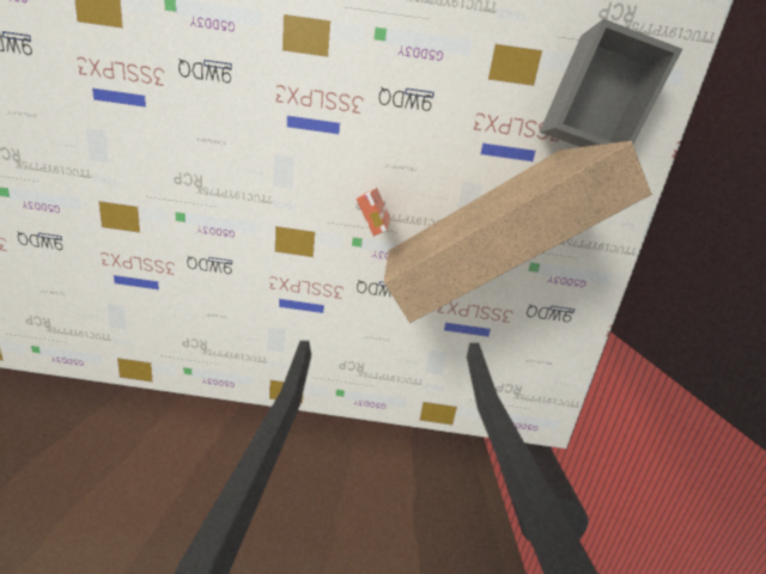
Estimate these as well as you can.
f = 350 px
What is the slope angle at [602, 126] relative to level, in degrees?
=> approx. 0°
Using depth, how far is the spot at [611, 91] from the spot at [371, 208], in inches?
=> approx. 9.9 inches
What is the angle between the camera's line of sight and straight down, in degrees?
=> approx. 18°
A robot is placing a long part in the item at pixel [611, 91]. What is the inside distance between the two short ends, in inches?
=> approx. 2.9 inches
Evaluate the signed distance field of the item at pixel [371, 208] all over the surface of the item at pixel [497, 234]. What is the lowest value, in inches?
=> approx. 1.2 inches
